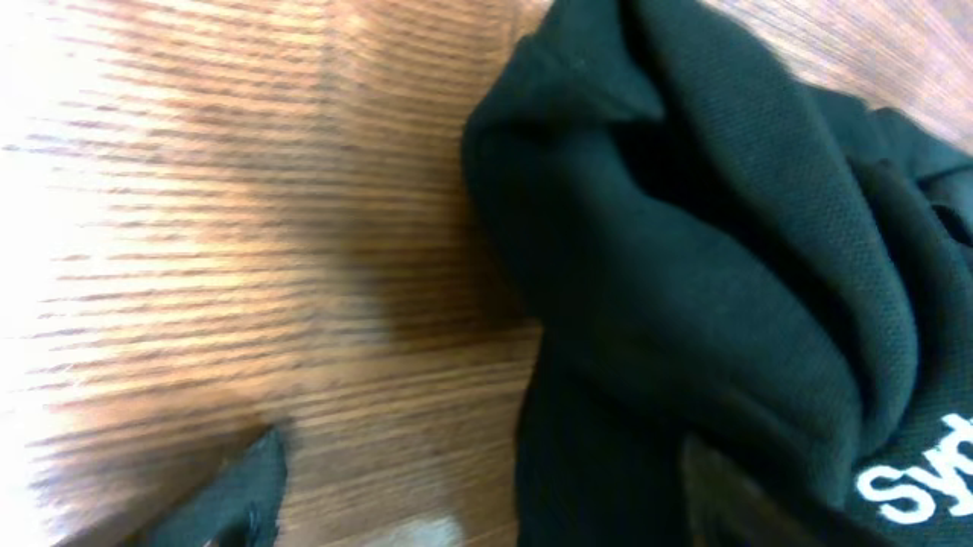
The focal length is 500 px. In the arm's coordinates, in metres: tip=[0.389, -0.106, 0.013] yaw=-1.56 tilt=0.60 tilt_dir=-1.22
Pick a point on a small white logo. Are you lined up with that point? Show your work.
Small white logo: at (947, 461)
Going straight down, the gripper lands at: (421, 390)
Error right in the picture ~ 0.062 m
Error up in the picture ~ 0.006 m (as if seen from straight overhead; perspective puts the point's pixel below the landing spot)
Picture right, in the arm's axes = (cos(yaw), sin(yaw)) = (cos(-1.56), sin(-1.56)) = (0.011, -1.000)
Picture up, in the arm's axes = (-sin(yaw), cos(yaw)) = (1.000, 0.011)
Move = error right * picture right + error up * picture up = 0.062 * (0.011, -1.000) + 0.006 * (1.000, 0.011) = (0.007, -0.062) m
Goal = tip + move = (0.389, -0.106) + (0.007, -0.062) = (0.396, -0.168) m
Distance to move = sqrt(0.007**2 + (-0.062)**2) = 0.062 m
Lined up (within 0.02 m)? 0.062 >= 0.02, so no
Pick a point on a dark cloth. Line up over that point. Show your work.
Dark cloth: at (727, 215)
Going straight down, the gripper lands at: (421, 390)
Error right in the picture ~ 0.033 m
Error up in the picture ~ 0.047 m
Picture right, in the arm's axes = (cos(yaw), sin(yaw)) = (cos(-1.56), sin(-1.56)) = (0.011, -1.000)
Picture up, in the arm's axes = (-sin(yaw), cos(yaw)) = (1.000, 0.011)
Move = error right * picture right + error up * picture up = 0.033 * (0.011, -1.000) + 0.047 * (1.000, 0.011) = (0.047, -0.032) m
Goal = tip + move = (0.389, -0.106) + (0.047, -0.032) = (0.436, -0.138) m
Distance to move = sqrt(0.047**2 + (-0.032)**2) = 0.057 m
Lined up already (within 0.02 m)? 0.057 >= 0.02, so no
